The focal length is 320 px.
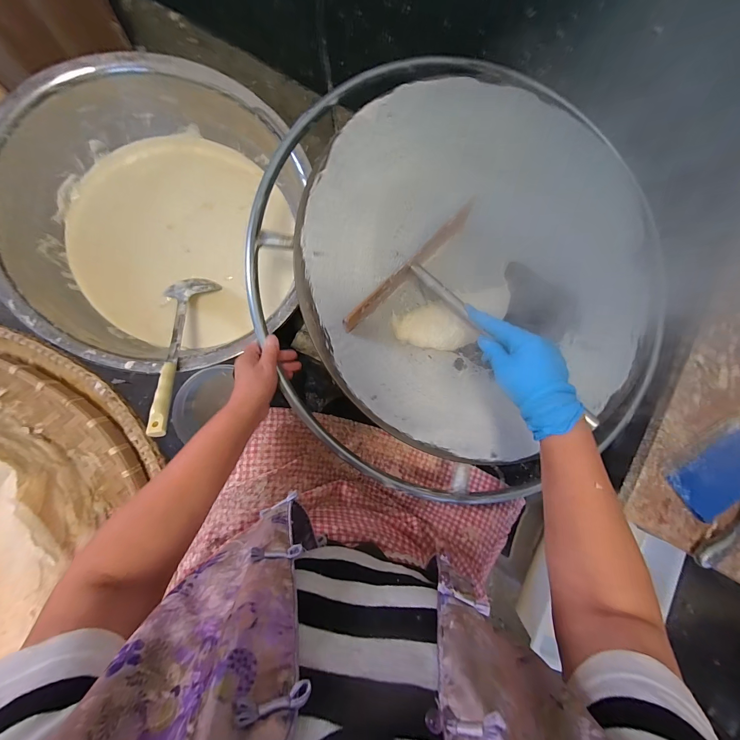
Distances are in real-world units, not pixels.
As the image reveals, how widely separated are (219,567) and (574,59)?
1136 mm

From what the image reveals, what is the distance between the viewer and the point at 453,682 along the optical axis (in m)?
0.199

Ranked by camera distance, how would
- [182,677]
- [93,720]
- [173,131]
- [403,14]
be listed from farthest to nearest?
1. [403,14]
2. [173,131]
3. [182,677]
4. [93,720]

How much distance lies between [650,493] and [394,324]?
51.6 centimetres

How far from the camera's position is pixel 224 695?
0.167m

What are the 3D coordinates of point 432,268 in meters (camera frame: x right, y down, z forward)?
(0.089, -0.146, 0.455)

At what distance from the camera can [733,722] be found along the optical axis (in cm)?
120.7

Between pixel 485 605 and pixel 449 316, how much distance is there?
328mm

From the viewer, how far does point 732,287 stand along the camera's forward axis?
598 mm

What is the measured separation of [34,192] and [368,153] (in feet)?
2.029

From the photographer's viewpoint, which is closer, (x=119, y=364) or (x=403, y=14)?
(x=119, y=364)

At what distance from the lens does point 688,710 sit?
21.2 cm

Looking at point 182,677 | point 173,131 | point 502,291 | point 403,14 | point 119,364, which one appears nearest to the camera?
point 182,677

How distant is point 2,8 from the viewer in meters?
0.569

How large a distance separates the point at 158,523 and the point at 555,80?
3.693 feet

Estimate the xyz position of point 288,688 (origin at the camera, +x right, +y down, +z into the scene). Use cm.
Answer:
(-4.8, 18.7, 18.7)

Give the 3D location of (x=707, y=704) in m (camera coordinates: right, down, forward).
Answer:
(1.344, 1.331, 1.263)

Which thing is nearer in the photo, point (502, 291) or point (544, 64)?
point (502, 291)

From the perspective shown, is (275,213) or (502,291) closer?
(502,291)

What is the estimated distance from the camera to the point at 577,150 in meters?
0.465

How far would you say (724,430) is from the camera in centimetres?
56.8

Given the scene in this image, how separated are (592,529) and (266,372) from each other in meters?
0.391

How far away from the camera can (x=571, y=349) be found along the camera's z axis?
1.629ft
